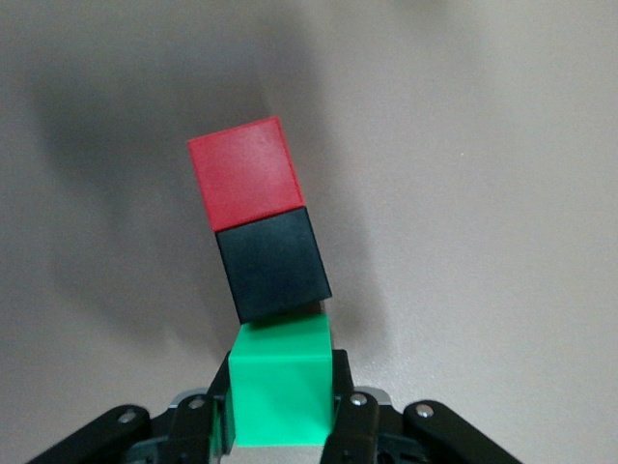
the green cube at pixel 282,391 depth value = 11.6 centimetres
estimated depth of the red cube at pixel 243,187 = 12.9 centimetres
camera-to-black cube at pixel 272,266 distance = 12.7 centimetres
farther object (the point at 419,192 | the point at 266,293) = the point at 419,192
